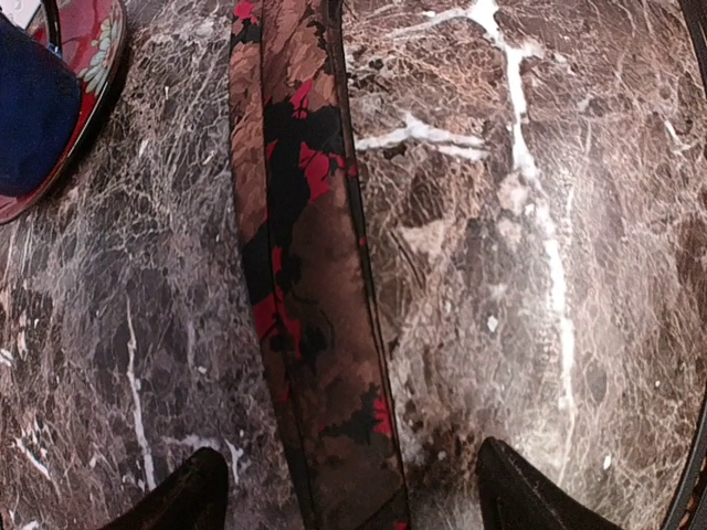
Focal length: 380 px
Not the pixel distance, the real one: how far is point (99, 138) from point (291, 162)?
~12.2cm
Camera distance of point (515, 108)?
~12.3cm
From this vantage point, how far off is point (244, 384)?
~13.1cm
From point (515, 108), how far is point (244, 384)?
~14.3cm
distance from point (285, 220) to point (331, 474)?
~8.3cm
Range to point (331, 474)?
~10.9cm
